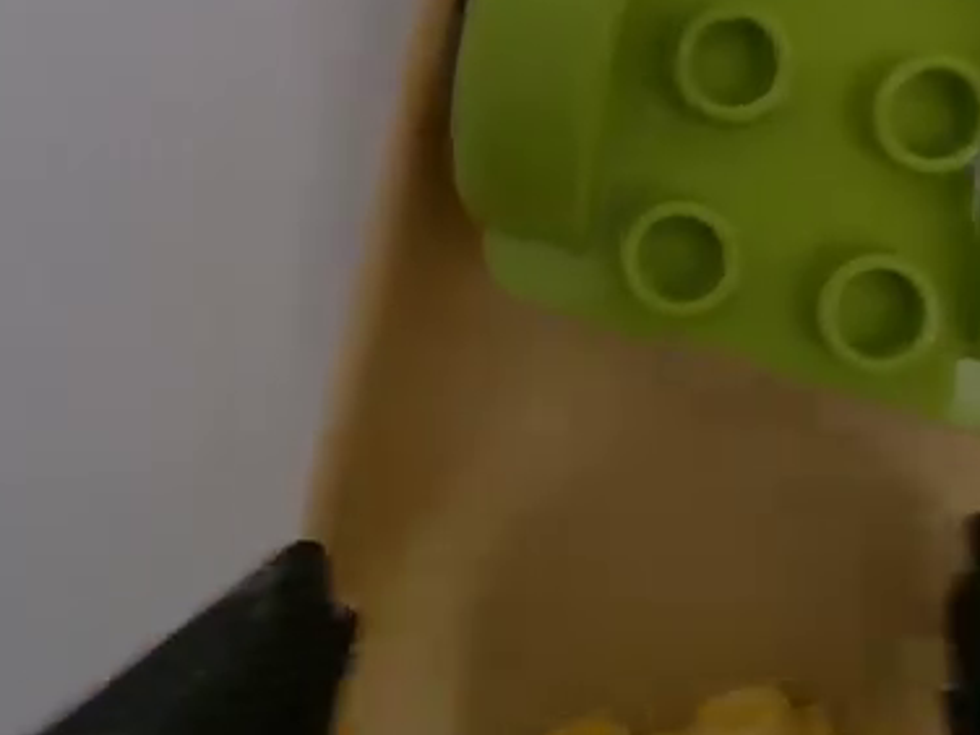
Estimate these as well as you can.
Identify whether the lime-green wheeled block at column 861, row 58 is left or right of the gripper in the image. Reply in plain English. Aligning the TCP with the lime-green wheeled block at column 861, row 58 requires a shift to the right.
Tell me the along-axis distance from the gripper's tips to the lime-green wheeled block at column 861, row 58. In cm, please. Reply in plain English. The gripper's remaining advance to be level with the lime-green wheeled block at column 861, row 58 is 1.3 cm.
